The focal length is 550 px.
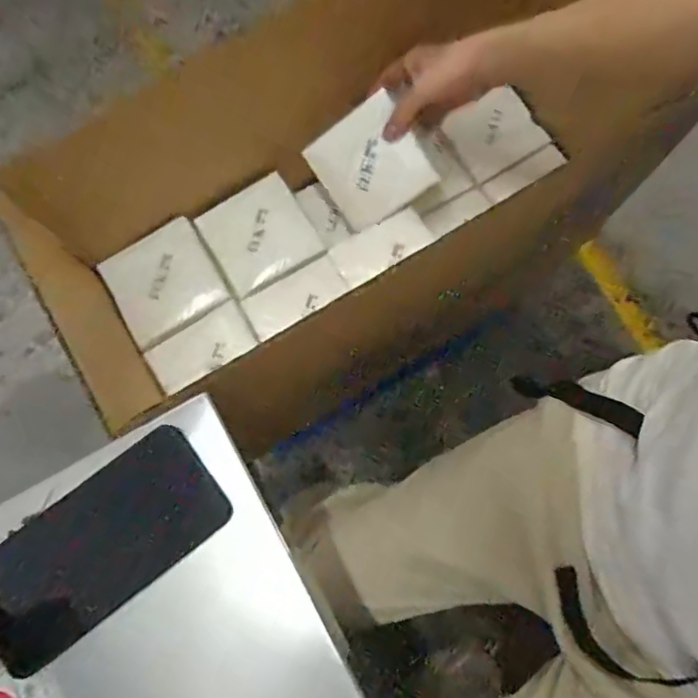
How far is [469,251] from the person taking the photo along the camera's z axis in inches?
16.78

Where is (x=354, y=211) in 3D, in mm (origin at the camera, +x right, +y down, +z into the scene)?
(5, -169, 681)

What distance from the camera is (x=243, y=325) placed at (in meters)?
0.63

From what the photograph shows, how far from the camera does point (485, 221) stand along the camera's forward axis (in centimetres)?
43.5

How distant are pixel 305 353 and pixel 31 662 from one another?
26.3 cm

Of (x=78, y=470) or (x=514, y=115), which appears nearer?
(x=78, y=470)

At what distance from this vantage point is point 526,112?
0.77 meters

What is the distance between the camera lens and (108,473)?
355mm

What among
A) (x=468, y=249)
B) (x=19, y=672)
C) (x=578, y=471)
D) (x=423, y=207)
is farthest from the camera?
(x=423, y=207)

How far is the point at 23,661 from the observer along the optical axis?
0.33 meters

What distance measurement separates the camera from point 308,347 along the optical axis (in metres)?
0.42

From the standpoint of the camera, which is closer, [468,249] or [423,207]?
[468,249]

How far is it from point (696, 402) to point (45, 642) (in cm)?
45.6

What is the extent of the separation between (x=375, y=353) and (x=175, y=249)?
333mm

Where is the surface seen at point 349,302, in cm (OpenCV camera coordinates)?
(-0.1, -3.6, 42.5)

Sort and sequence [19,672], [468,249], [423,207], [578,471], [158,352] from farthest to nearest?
1. [423,207]
2. [158,352]
3. [578,471]
4. [468,249]
5. [19,672]

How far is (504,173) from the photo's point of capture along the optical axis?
2.477 ft

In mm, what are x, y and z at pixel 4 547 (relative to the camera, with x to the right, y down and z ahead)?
(-219, 125, 344)

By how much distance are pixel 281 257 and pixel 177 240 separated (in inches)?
4.82

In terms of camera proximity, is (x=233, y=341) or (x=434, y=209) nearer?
(x=233, y=341)

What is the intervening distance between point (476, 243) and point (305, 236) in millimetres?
294

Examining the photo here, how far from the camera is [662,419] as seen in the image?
1.424 ft

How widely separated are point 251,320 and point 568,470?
0.37 metres
